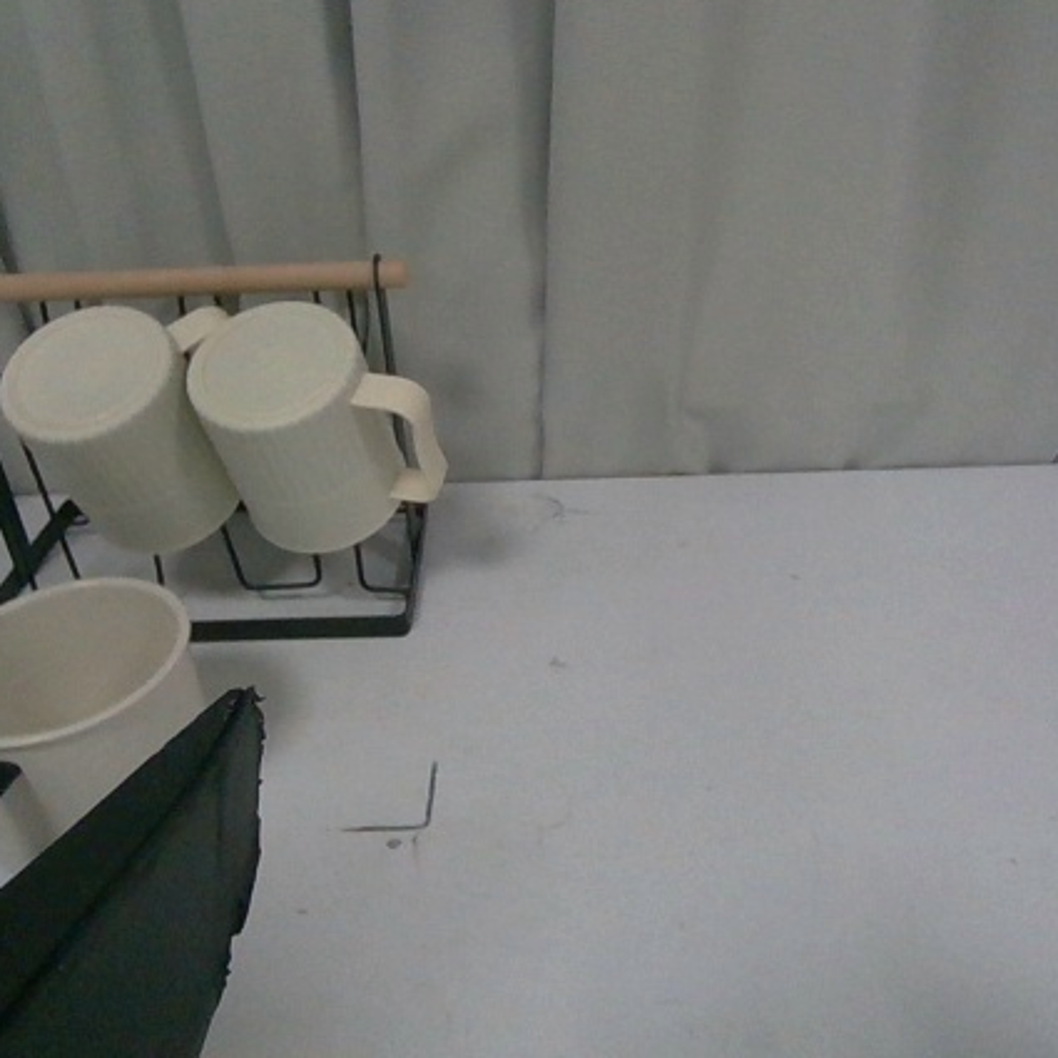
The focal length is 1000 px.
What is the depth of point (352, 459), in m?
0.442
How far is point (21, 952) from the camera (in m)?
0.066
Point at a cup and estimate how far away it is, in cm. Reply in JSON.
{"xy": [93, 384], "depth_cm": 41.7}
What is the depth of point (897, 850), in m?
0.394
